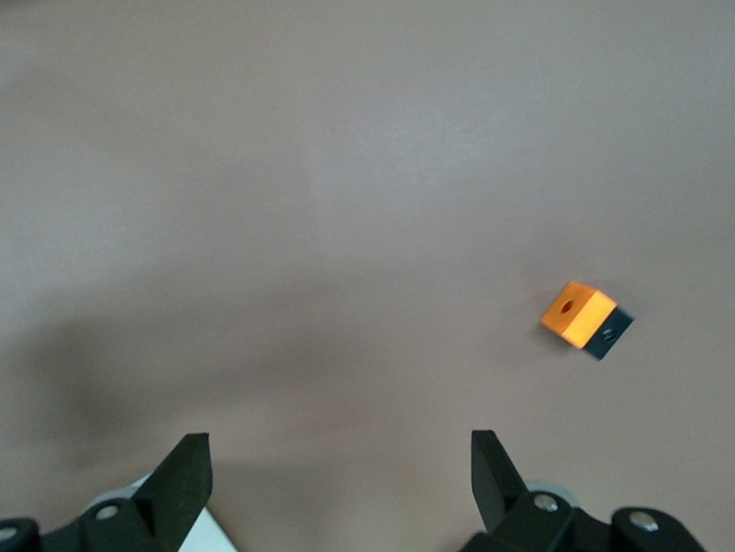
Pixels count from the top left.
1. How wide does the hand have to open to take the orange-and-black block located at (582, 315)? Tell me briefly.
Somewhere near 9.1 centimeters.
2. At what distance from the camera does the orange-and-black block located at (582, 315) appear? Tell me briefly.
About 56.0 centimeters.
